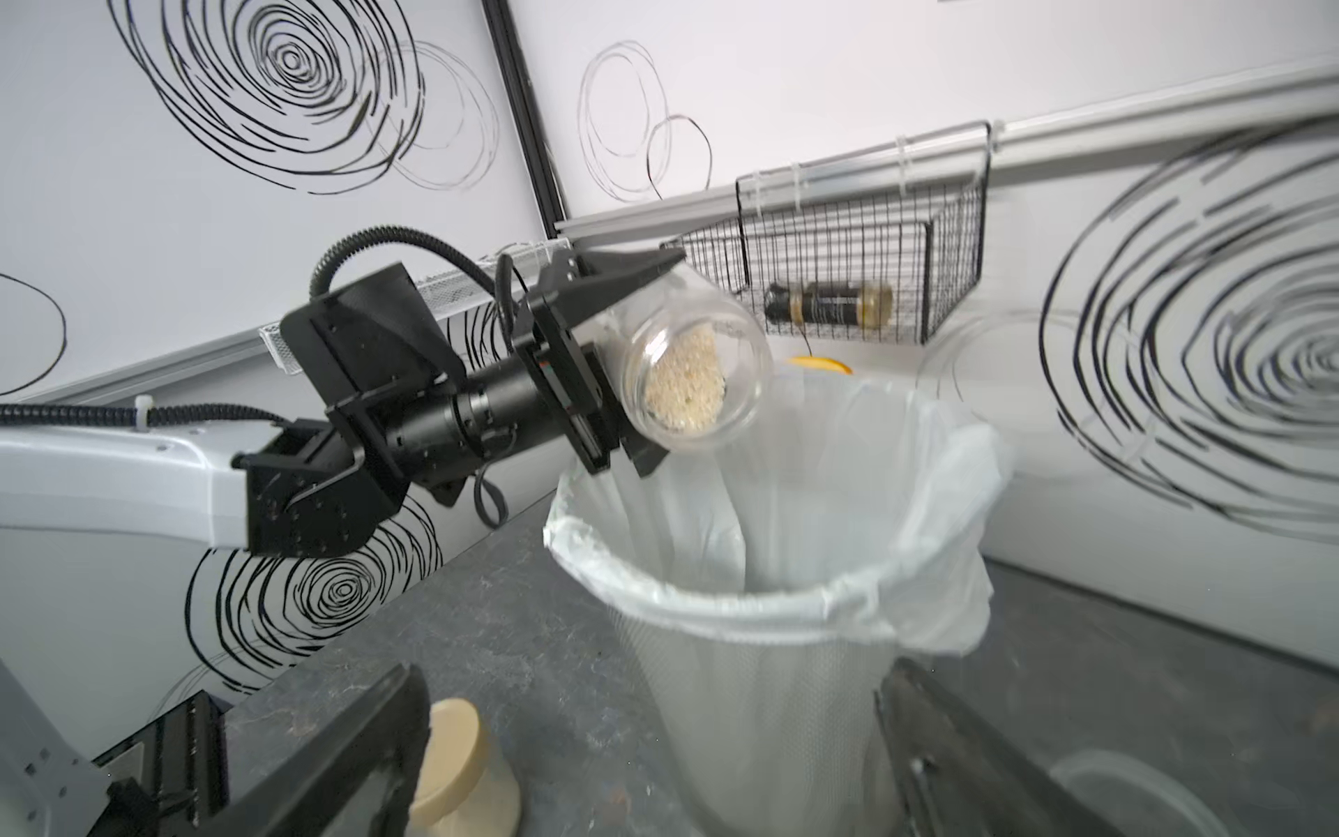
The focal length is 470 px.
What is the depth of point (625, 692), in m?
0.50
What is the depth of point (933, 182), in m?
0.44
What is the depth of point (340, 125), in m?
0.64
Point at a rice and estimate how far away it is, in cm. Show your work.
Position in the image: (685, 388)
Edge pixels: (674, 338), (693, 432)
Apparent size = sqrt((693 - 674)**2 + (432 - 338)**2) = 96 px
Real size ~ 4.8 cm
Depth = focal length * real size / apparent size = 470 * 4.8 / 96 = 23.5 cm
